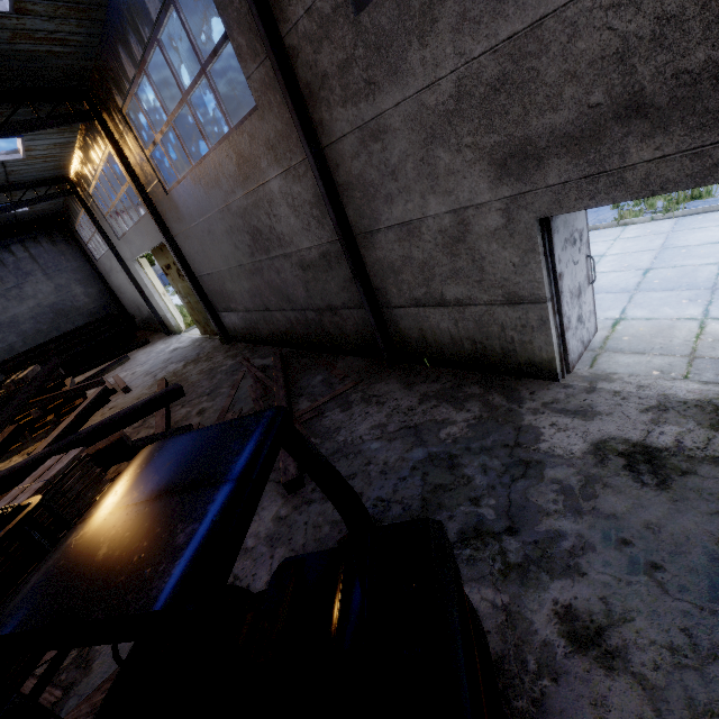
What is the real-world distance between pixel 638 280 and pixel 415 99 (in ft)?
17.6

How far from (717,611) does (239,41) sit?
8194 millimetres

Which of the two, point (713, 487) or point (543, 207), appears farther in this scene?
point (543, 207)

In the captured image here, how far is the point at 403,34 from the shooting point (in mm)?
3828

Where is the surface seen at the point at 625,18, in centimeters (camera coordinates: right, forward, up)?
(203, 275, 261)

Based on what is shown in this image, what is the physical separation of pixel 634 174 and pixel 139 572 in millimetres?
4439

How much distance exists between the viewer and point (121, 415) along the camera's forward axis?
6344mm

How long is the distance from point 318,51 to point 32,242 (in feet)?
81.0

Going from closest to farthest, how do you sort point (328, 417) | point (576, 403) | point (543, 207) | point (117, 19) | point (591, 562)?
point (591, 562) → point (543, 207) → point (576, 403) → point (328, 417) → point (117, 19)

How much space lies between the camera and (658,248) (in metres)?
7.42

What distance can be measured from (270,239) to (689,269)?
7.91m

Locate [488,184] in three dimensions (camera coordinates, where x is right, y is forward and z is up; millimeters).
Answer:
(1462, 4086, 1986)

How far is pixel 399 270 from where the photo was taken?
18.7 feet

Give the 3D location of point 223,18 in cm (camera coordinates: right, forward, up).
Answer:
(-202, 533, 506)

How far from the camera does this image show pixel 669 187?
3.09 metres

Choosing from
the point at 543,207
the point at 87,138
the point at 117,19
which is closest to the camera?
the point at 543,207

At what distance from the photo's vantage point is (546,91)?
3.29m

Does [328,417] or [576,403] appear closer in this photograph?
[576,403]

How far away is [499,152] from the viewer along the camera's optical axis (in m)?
3.83

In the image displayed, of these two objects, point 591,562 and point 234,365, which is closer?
point 591,562

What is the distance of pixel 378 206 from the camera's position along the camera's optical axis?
5.30 m

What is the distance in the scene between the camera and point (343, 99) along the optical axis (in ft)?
15.5

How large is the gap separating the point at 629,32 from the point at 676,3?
0.28 metres
